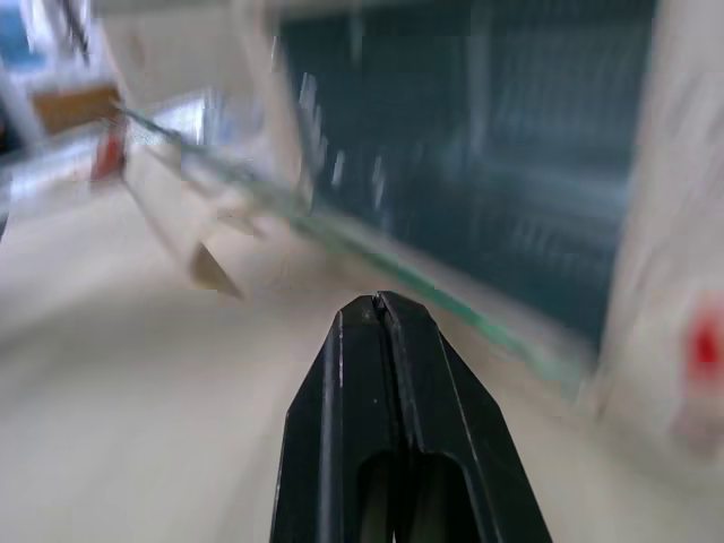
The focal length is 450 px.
Query: Which of the two, the surface at (317,382) or the surface at (502,88), is further from the camera?
Result: surface at (502,88)
Query: Tell me if the surface at (333,328) is nearer to the camera than 20cm.
Result: yes
Query: Depth reading at the surface at (414,451) (centimetres)? Digits only.
Result: 5.8
Query: Where along the depth axis is the surface at (384,326), counting from the camera (centimetres)? Digits only.
Result: 7.9
Query: distance camera the surface at (481,421)
In centimetres, please. Digits only.
Result: 6.1
Query: Distance of the surface at (437,361) from the lens (centimetres)? Digits only.
Result: 6.9
Query: Compute the norm of the vector from the surface at (333,328) to the surface at (481,421). In centimetres, please. Digits only.
Result: 3.0
